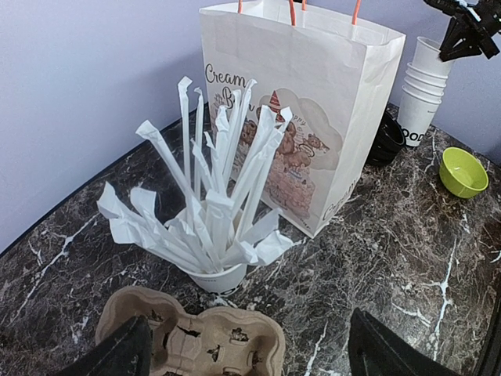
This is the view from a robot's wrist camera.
Per the wrist feed, pointing the jaws at the brown cardboard cup carrier at (196,338) needs a move down.
Measured along the approach axis, the fingertips are short of the brown cardboard cup carrier at (196,338) by 10.7 centimetres.
Straight-line range from the fingertips to the white paper bag at (313,110): 21.0 centimetres.
The brown cardboard cup carrier at (196,338) lies to the gripper's left.
